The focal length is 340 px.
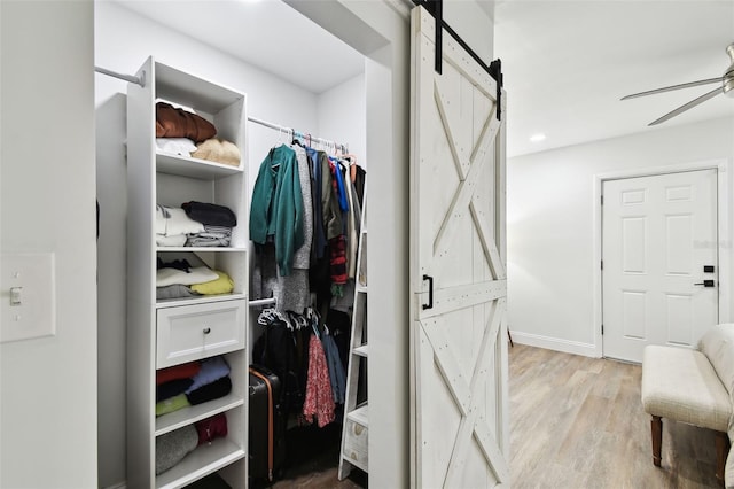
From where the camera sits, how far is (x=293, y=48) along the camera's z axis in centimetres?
209

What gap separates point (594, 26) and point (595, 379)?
10.1 ft

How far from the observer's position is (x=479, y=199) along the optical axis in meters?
1.58

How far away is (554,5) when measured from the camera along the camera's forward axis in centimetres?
170

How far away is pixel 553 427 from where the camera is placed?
8.14 ft

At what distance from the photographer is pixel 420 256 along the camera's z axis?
1183 mm

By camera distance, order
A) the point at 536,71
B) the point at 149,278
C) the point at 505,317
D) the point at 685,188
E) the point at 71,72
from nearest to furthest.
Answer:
the point at 71,72 < the point at 149,278 < the point at 505,317 < the point at 536,71 < the point at 685,188

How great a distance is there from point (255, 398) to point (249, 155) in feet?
4.89

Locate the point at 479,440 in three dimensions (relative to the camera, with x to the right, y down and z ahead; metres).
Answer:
(0.51, 0.88, 1.53)

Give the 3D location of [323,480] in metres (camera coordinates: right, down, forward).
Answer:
(-0.24, 1.31, 1.89)

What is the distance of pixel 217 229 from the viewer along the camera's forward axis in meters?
1.73

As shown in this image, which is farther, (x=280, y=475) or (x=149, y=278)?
(x=280, y=475)

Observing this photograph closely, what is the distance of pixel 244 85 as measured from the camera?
222 cm

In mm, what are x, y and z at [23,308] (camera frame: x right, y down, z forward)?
(-477, 88, 470)

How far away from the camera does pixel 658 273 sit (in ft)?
11.7

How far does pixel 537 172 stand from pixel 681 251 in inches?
66.0

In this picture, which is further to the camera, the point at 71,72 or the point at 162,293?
the point at 162,293

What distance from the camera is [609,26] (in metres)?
1.89

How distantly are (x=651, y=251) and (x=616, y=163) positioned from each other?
1022 mm

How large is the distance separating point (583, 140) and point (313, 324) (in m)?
3.71

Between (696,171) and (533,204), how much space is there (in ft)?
4.98

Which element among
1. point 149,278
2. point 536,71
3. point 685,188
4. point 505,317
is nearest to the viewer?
point 149,278

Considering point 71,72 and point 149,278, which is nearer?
point 71,72
